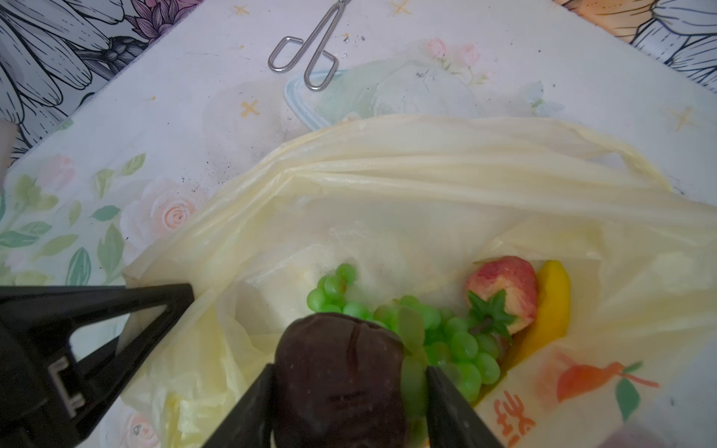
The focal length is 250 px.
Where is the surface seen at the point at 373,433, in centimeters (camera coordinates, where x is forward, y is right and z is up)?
(7.8, 0.7, -5.7)

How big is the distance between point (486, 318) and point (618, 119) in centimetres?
26.8

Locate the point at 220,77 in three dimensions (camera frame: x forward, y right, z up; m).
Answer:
(0.293, -0.153, 0.174)

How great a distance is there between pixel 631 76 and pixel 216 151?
1.526ft

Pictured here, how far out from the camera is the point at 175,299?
15.9 cm

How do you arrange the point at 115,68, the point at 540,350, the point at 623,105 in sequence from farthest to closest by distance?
the point at 115,68 > the point at 623,105 > the point at 540,350

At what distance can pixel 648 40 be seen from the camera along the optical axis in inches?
11.83

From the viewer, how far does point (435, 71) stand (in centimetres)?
28.8

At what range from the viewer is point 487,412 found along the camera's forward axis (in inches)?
6.53

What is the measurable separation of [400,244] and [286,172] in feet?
0.44

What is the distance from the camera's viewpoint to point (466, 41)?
0.973 feet

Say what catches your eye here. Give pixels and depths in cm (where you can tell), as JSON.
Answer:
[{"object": "yellow banana", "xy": [551, 310], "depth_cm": 19.9}, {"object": "strawberry", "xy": [504, 286], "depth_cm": 18.4}, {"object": "bag", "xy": [407, 186]}, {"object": "dark brown fake fruit", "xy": [341, 372], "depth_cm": 8.2}]

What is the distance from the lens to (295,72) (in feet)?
0.96

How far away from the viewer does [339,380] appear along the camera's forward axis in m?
0.08

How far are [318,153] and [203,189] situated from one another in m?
0.17

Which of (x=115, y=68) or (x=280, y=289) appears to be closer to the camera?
(x=280, y=289)

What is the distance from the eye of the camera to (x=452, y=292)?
230mm

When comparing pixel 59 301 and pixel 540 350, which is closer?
pixel 59 301
